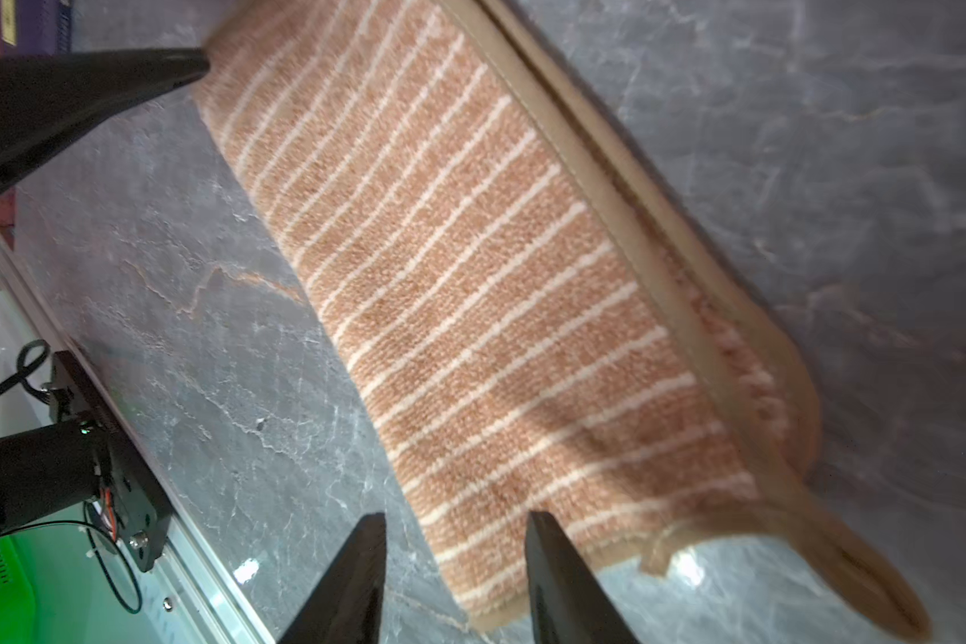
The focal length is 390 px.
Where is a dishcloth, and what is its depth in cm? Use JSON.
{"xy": [573, 375], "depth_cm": 12.6}
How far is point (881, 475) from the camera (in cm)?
9.5
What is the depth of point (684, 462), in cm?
11.2
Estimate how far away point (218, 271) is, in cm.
22.7
